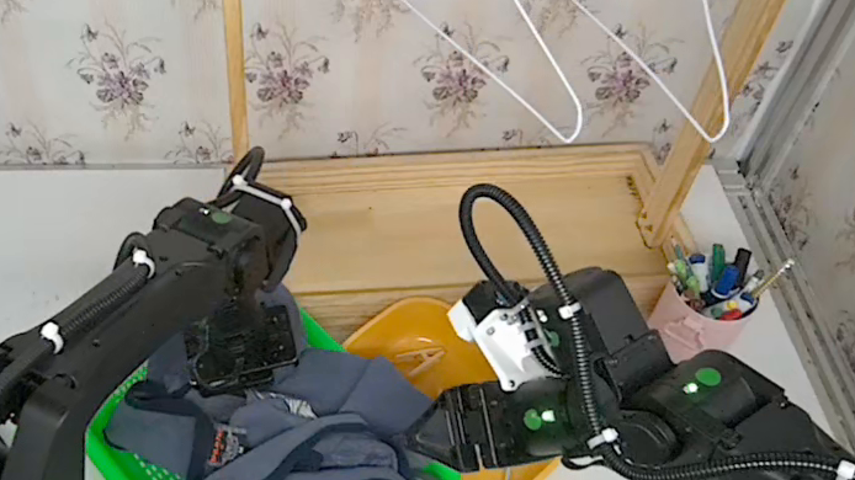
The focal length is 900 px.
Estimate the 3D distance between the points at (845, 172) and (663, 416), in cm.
71.2
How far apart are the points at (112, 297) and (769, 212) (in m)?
1.03
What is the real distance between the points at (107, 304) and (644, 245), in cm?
80.3
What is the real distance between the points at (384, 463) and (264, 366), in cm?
14.0
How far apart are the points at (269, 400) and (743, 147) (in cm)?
82.7
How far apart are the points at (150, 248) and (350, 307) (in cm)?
42.2
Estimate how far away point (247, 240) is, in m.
0.68
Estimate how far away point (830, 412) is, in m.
1.01
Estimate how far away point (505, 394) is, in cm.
69.4
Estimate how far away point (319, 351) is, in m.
0.94
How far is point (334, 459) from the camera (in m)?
0.83
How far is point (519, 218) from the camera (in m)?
0.62
